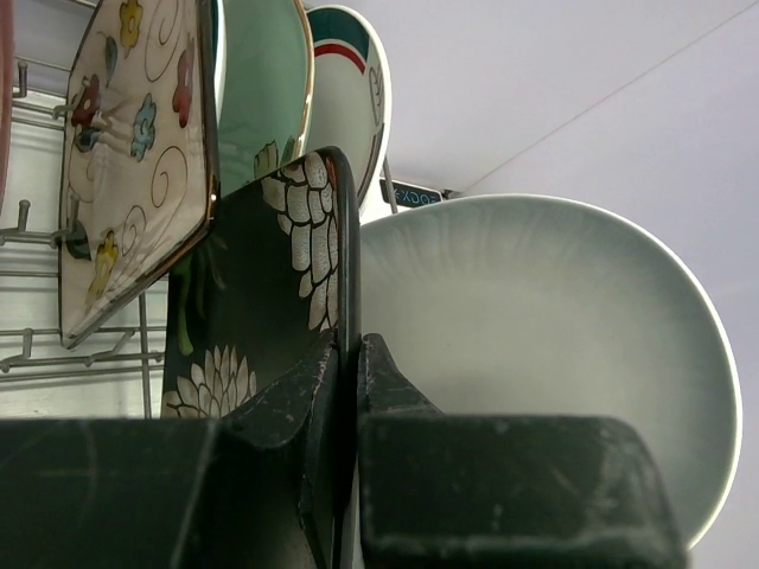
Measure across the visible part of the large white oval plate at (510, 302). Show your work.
Actual size ~ 18.4 cm
Opposite edges: (369, 224), (740, 428)
Apparent size = sqrt((740 - 369)**2 + (428 - 224)**2) = 423 px
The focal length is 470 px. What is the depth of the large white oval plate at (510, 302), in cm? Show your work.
Distance = focal length * actual size / apparent size = 470 * 18.4 / 423 = 20.4 cm
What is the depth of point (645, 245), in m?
0.176
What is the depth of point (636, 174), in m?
0.506
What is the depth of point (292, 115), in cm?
26.1
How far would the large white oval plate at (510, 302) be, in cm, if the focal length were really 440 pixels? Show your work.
Distance = focal length * actual size / apparent size = 440 * 18.4 / 423 = 19.1 cm
